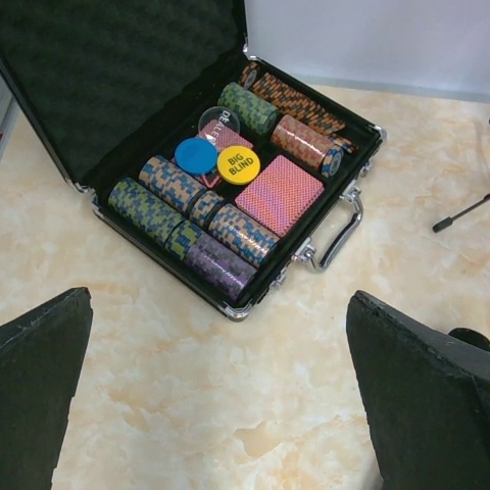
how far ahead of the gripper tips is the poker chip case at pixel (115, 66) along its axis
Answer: The forward offset of the poker chip case at pixel (115, 66) from the gripper's fingertips along the gripper's axis is 13.3 inches.
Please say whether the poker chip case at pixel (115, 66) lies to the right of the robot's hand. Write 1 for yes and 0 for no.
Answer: 0
